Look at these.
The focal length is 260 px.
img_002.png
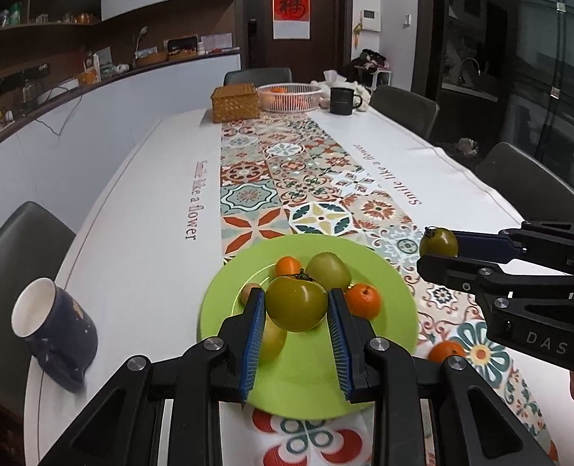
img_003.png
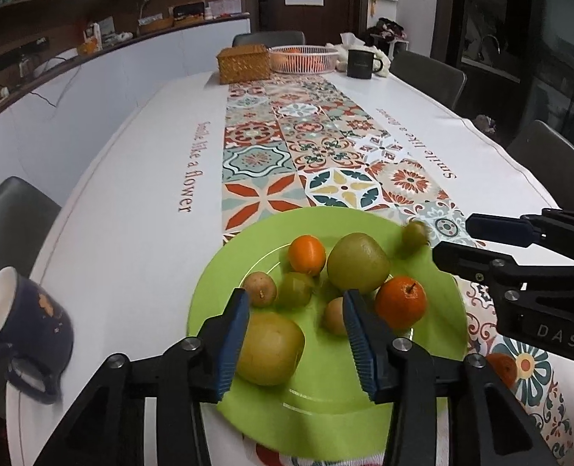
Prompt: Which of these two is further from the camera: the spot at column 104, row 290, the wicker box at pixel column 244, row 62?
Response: The wicker box at pixel column 244, row 62

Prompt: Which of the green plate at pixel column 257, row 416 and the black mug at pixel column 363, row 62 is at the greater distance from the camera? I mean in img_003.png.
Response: The black mug

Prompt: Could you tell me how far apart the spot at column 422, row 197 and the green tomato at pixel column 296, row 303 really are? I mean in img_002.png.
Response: 41.9 cm

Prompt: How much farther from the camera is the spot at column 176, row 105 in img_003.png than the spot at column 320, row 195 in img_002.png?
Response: 15.0 cm

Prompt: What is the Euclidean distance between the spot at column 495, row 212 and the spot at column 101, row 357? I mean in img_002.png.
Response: 68.3 cm

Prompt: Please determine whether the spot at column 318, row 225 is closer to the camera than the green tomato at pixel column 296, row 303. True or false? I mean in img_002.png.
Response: False

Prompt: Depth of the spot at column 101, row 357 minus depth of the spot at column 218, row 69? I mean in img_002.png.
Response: -133.7 cm

